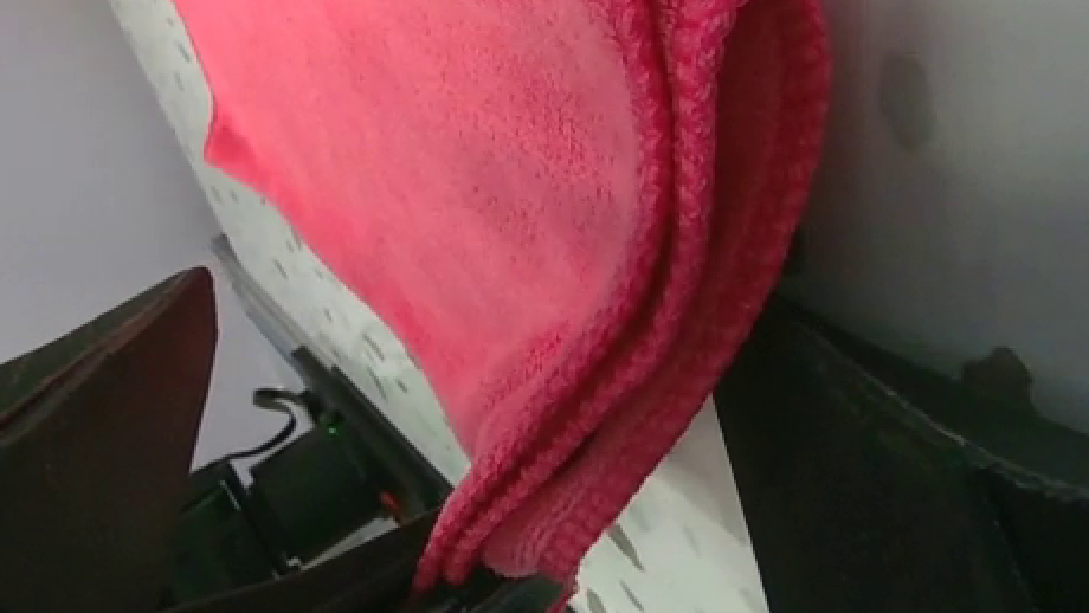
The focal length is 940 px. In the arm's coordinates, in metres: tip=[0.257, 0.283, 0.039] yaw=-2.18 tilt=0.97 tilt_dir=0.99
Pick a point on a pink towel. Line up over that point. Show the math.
Pink towel: at (493, 1)
Going straight down, the gripper lands at: (531, 253)
Error right in the image ≈ -0.011 m
Error up in the image ≈ 0.046 m
Image right, in the arm's axes = (cos(yaw), sin(yaw)) = (cos(-2.18), sin(-2.18)) = (-0.572, -0.820)
Image up, in the arm's axes = (-sin(yaw), cos(yaw)) = (0.820, -0.572)
Move = error right × image right + error up × image up = -0.011 × (-0.572, -0.820) + 0.046 × (0.820, -0.572) = (0.044, -0.017) m
New position = tip + move = (0.257, 0.283) + (0.044, -0.017) = (0.301, 0.266) m
Distance to move = √(0.044² + (-0.017)²) = 0.047 m
Lined up to begin with (within 0.02 m)? 0.047 ≥ 0.02, so no
